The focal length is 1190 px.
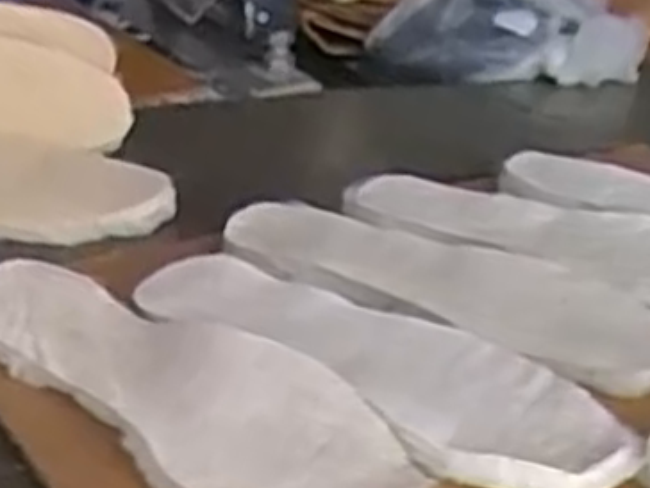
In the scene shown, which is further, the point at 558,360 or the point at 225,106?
the point at 225,106

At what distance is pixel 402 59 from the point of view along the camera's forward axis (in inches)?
41.37

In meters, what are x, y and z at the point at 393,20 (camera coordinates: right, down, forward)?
(0.061, -0.197, 1.056)

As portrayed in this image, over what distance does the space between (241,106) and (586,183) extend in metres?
0.303

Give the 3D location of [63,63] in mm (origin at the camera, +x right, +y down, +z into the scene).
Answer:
(-179, -124, 858)

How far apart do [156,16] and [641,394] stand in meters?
0.780

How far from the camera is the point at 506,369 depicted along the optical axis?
593 millimetres

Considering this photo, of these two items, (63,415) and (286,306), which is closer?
(63,415)

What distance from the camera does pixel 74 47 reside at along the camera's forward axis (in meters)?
0.880

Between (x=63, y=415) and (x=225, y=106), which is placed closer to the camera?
(x=63, y=415)

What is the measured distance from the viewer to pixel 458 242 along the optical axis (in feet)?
2.360

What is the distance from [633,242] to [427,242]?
0.423ft

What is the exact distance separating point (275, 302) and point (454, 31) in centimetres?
45.3

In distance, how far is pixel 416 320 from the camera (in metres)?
0.637

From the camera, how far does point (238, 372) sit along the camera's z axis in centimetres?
57.2

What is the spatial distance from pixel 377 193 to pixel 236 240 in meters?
0.118

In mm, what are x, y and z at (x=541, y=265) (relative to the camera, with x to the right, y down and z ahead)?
(129, 13, 695)

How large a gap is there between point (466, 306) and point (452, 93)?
38.5 cm

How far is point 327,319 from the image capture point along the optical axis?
627 mm

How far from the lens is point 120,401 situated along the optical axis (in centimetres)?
56.1

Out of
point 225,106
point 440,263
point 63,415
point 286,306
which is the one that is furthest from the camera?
point 225,106

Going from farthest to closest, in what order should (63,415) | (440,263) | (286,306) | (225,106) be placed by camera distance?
(225,106) → (440,263) → (286,306) → (63,415)

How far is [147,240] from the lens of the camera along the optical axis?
0.748 metres
